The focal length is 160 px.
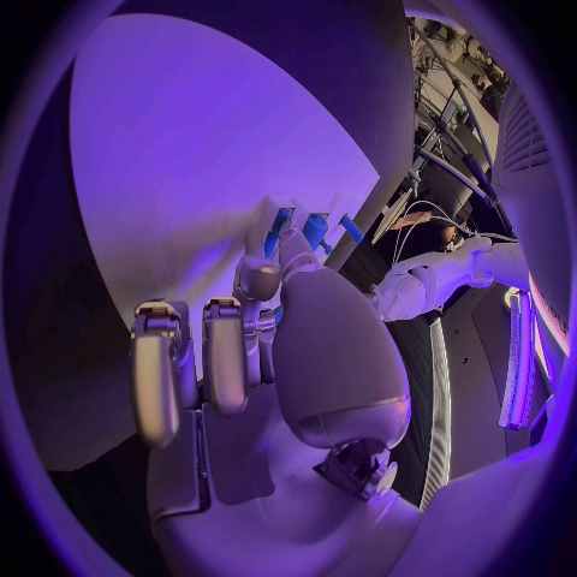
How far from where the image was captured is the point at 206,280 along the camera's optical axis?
0.401 feet

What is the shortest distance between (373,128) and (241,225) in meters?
0.181

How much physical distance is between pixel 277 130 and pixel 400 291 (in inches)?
15.04

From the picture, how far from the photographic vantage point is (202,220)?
0.086 m

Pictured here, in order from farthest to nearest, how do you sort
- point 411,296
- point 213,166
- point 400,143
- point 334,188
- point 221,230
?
point 411,296
point 400,143
point 334,188
point 221,230
point 213,166

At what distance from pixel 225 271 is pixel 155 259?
6.3 centimetres

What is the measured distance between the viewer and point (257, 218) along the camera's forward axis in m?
0.119

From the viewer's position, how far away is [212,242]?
4.01 inches

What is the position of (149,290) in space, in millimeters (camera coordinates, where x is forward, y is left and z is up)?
(83, 86, -1)

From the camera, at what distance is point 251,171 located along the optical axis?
0.088 metres

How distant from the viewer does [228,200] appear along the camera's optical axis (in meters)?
0.090

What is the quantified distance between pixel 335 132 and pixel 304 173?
0.138 ft

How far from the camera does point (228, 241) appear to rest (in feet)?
0.372

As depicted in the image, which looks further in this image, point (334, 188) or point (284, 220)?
point (334, 188)

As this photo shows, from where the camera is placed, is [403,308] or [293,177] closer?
[293,177]

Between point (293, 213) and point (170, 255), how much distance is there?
9.4cm

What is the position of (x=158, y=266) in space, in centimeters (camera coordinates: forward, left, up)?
(7.9, 7.5, 1.0)

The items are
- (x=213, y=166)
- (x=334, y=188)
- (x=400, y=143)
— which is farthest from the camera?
(x=400, y=143)

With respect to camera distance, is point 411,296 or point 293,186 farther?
point 411,296

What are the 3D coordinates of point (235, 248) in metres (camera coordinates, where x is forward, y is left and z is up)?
(0.123, 0.039, 0.025)

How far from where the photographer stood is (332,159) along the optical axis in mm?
131

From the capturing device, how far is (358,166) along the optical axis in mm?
175

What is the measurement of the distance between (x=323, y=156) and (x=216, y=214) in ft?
0.326
